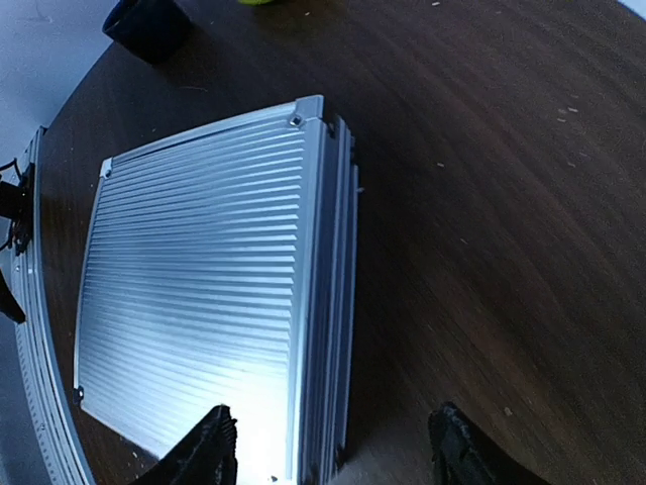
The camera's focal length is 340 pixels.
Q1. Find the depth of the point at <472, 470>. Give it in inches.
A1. 2.4 in

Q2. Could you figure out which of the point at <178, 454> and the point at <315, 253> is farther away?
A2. The point at <315, 253>

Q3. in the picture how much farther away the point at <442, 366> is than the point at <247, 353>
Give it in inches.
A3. 1.0 in

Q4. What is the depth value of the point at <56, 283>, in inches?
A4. 14.0 in

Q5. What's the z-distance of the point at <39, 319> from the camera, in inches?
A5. 14.2 in

